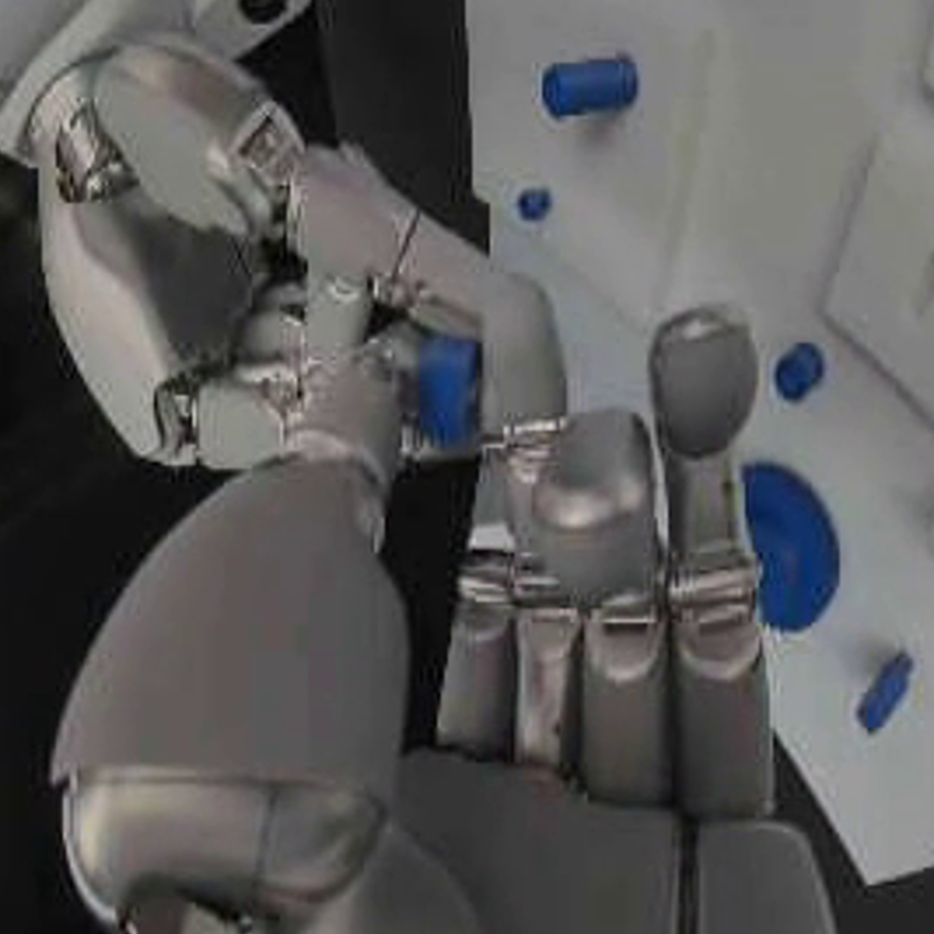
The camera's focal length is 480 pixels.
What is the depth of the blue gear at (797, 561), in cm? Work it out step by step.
Actual span ≈ 5.4 cm
Opposite edges: (781, 466), (809, 624)
Span in the image = √((809 − 781)² + (624 − 466)²) = 160 px
Distance from the camera = focal length × actual span ÷ span in the image = 480 × 5.4 ÷ 160 = 16.2 cm
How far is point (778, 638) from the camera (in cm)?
18.9
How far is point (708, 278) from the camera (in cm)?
16.7
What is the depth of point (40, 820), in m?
0.543
